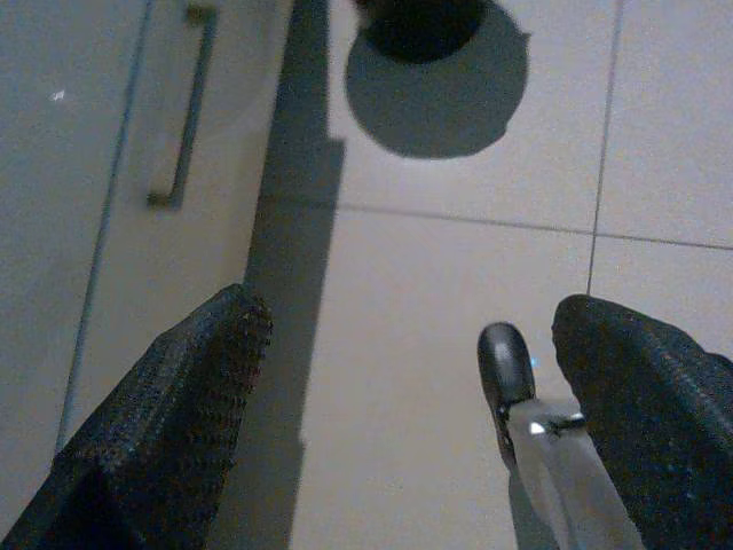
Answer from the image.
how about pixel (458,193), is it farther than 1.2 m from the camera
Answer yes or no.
No

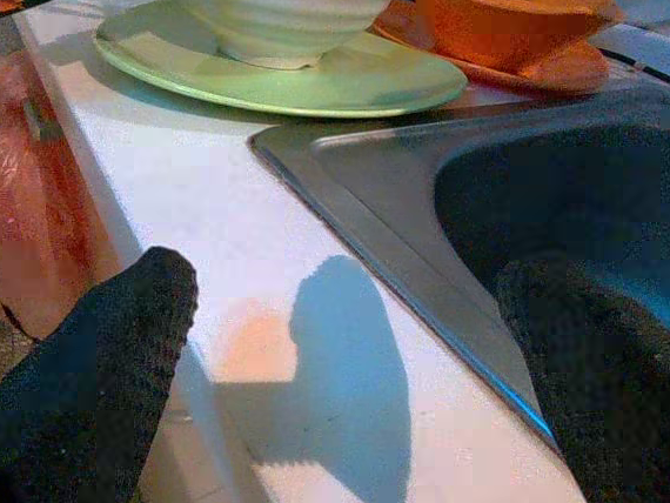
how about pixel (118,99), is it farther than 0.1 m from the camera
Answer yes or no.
Yes

